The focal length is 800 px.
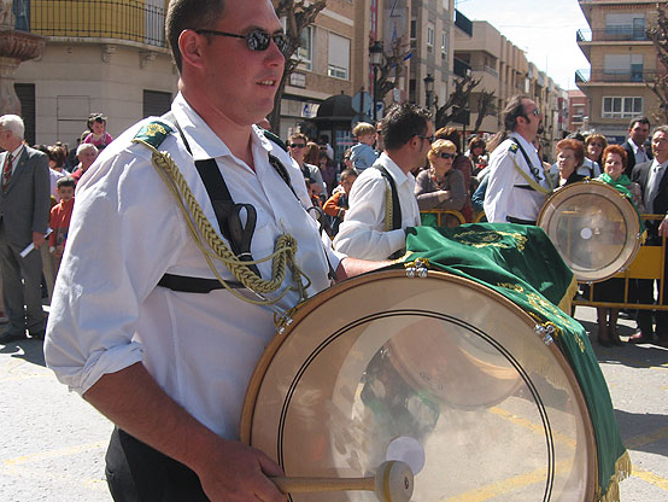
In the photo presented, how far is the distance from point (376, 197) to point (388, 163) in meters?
0.27

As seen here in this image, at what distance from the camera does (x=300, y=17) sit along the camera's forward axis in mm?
23917

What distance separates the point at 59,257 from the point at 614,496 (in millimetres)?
7609

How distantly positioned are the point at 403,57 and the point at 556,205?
27377 mm

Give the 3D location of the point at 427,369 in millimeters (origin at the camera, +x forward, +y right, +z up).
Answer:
(1692, 199, -253)

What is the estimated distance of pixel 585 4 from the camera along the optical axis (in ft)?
180

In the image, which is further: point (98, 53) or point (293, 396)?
point (98, 53)

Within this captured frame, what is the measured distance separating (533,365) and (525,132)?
5065 mm

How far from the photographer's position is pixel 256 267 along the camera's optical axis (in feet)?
5.75

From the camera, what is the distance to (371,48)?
790 inches

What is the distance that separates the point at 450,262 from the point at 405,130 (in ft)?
9.15

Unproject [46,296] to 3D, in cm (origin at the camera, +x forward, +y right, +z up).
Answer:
(915, -328, -51)

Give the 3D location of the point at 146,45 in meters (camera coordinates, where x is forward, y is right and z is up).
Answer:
(20.65, -4.86, 5.33)

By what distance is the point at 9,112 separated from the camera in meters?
14.0

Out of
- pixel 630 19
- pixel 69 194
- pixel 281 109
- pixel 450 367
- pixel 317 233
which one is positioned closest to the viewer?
pixel 450 367

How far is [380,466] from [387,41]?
35749mm

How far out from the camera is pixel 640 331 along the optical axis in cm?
773

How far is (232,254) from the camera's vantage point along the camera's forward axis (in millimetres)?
1671

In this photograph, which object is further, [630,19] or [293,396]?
[630,19]

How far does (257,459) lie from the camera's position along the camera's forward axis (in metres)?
1.62

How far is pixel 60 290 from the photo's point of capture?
1581 mm

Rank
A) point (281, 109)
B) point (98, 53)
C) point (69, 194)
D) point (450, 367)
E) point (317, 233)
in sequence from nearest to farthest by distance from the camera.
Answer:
1. point (450, 367)
2. point (317, 233)
3. point (69, 194)
4. point (98, 53)
5. point (281, 109)

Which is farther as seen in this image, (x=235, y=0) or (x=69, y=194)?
(x=69, y=194)
